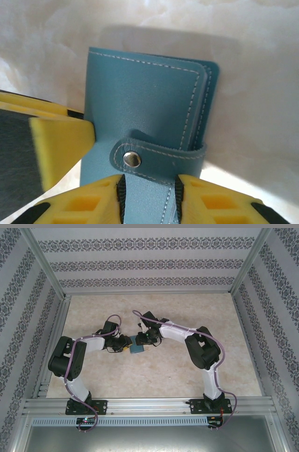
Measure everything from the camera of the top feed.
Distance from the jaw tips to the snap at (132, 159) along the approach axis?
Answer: 1.3 centimeters
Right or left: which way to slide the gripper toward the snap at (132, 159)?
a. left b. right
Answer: a.
